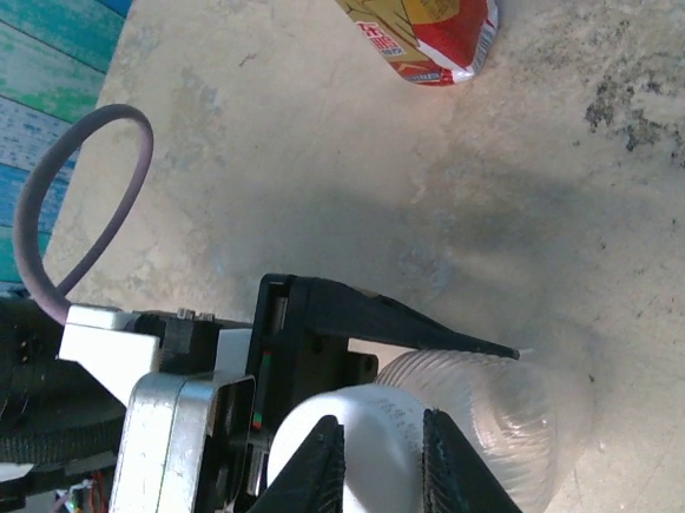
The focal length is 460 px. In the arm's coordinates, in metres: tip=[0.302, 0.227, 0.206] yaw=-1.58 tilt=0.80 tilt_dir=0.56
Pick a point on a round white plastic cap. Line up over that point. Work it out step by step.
Round white plastic cap: pixel (383, 507)
Spot straight below the gripper: (384, 437)
Error right in the image ~ 0.000 m
Error up in the image ~ -0.013 m
Image right, in the arm's axes = (cos(yaw), sin(yaw)) = (cos(-1.58), sin(-1.58)) = (-0.009, -1.000)
Image up, in the arm's axes = (-sin(yaw), cos(yaw)) = (1.000, -0.009)
Move = error right * image right + error up * image up = 0.000 * (-0.009, -1.000) + (-0.013) * (1.000, -0.009) = (-0.013, 0.000) m
New position = tip + move = (0.302, 0.227) + (-0.013, 0.000) = (0.289, 0.227) m
Length of the move = sqrt((-0.013)**2 + 0.000**2) = 0.013 m
Lined up to begin with (within 0.02 m)? 0.013 < 0.02, so yes
